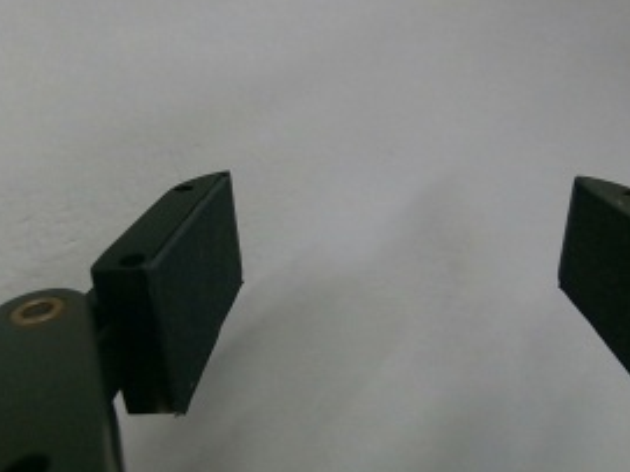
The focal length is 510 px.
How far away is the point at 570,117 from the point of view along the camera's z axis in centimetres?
16.8

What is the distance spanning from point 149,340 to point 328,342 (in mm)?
58

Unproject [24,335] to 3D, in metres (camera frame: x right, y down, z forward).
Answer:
(-0.038, 0.013, 0.070)

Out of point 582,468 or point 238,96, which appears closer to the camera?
point 582,468

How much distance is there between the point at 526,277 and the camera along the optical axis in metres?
0.139

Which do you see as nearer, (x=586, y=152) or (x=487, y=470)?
(x=487, y=470)

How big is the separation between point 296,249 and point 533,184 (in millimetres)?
79

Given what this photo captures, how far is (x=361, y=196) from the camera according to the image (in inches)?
5.72

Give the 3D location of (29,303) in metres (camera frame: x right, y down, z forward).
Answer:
(-0.041, 0.010, 0.077)

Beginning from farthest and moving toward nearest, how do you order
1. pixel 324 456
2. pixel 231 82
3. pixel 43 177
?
pixel 231 82, pixel 43 177, pixel 324 456

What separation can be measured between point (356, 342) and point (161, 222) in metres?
0.062

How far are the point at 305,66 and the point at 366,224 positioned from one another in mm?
60

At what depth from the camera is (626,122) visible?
0.560 ft

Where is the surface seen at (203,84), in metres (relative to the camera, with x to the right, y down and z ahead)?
(-0.034, -0.046, 0.157)

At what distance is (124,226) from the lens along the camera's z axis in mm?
134

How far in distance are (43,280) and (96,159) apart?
35mm

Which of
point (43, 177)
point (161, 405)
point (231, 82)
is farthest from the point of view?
point (231, 82)

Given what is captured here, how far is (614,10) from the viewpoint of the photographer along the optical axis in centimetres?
19.9

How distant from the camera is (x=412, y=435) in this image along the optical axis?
11.8 cm

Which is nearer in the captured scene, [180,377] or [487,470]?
[180,377]

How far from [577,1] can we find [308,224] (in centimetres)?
15.8

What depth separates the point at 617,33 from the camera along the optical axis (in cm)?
19.1

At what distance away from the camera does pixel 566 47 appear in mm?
184
